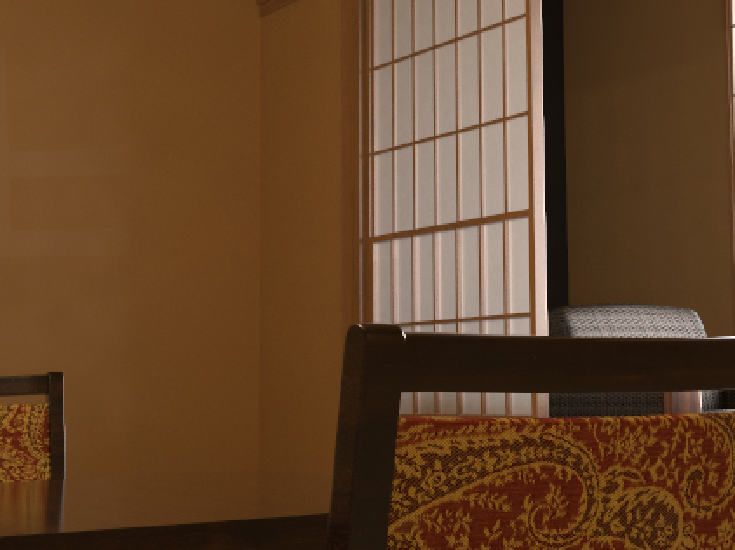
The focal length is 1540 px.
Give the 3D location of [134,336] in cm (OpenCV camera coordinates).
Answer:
(-83, 22, 573)

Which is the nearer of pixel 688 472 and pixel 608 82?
pixel 688 472

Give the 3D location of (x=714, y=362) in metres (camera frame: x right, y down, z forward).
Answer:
(0.27, 0.07, 1.19)

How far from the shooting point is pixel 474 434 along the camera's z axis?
110 centimetres

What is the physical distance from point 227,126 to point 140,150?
0.36 meters

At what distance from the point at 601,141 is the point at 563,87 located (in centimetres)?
40

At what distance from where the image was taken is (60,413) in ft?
11.0

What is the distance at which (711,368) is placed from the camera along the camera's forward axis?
1186 millimetres

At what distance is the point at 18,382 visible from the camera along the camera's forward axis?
3350mm

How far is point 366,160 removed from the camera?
5.30 m

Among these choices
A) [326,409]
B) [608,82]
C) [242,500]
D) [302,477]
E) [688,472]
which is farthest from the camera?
[608,82]

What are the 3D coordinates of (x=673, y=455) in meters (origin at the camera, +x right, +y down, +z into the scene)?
(0.23, 0.14, 1.18)

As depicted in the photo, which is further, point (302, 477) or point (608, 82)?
point (608, 82)

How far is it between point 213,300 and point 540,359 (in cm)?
482

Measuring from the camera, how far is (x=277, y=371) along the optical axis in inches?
229

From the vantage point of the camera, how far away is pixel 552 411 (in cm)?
488

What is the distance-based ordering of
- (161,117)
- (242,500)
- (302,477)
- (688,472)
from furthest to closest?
(161,117), (302,477), (242,500), (688,472)

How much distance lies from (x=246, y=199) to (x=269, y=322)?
0.48 metres

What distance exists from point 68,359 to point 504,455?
4.64m

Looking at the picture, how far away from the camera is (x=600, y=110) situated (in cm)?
689

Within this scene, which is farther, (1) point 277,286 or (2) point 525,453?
(1) point 277,286

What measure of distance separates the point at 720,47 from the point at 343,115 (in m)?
1.75

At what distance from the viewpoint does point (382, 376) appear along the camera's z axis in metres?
1.06
